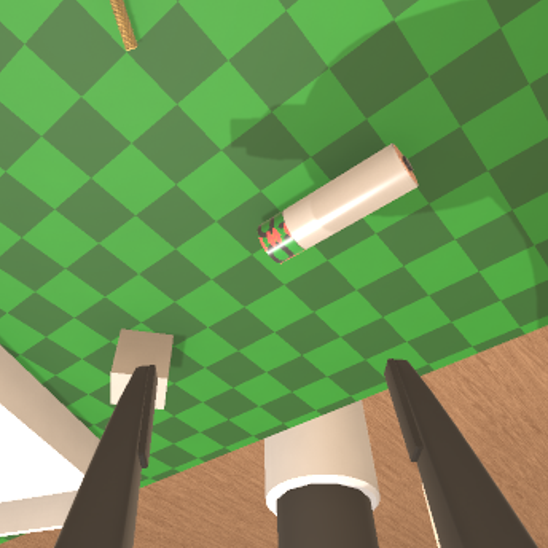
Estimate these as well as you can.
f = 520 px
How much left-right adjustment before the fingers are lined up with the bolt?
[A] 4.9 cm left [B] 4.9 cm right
A
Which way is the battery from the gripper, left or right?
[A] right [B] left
A
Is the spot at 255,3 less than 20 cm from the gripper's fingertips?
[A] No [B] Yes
B
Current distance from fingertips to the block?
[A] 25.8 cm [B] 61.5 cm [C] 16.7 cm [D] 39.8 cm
C
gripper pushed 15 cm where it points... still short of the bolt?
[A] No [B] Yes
A
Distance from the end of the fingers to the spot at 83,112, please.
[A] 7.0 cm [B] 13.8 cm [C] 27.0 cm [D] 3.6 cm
B
